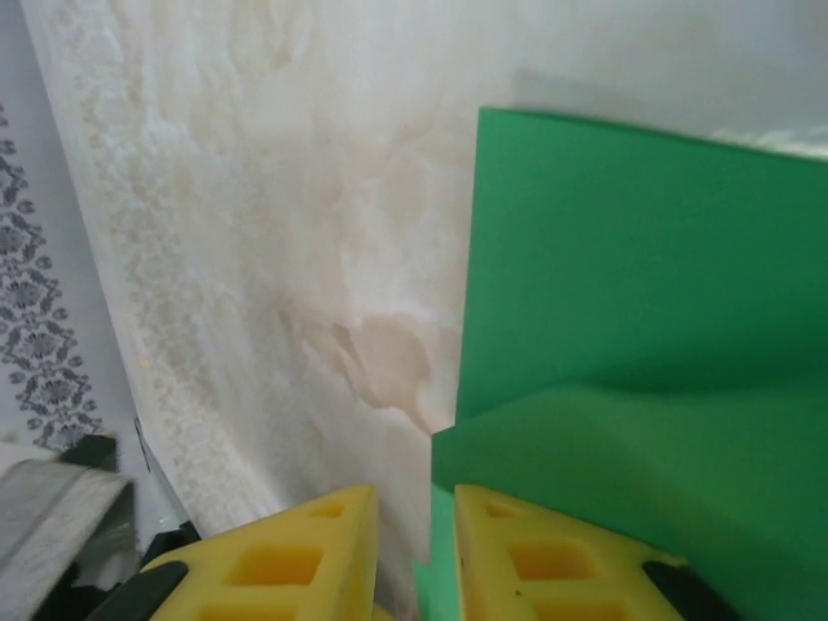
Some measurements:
[INFO] three-part gripper move to the green paper at <642, 259> (m; count right and up and forward as positive): (+0.026, +0.052, -0.012)
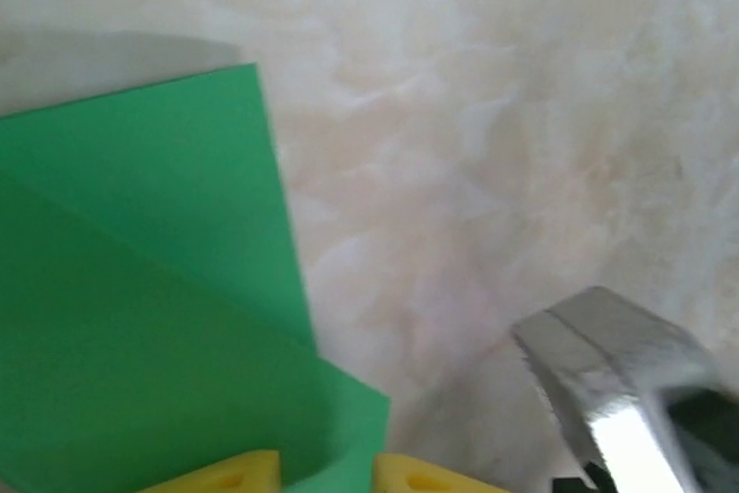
[INFO] three-part gripper move to the green paper at <83, 367> (m; use signs: + is right and up and forward): (-0.034, +0.025, -0.004)
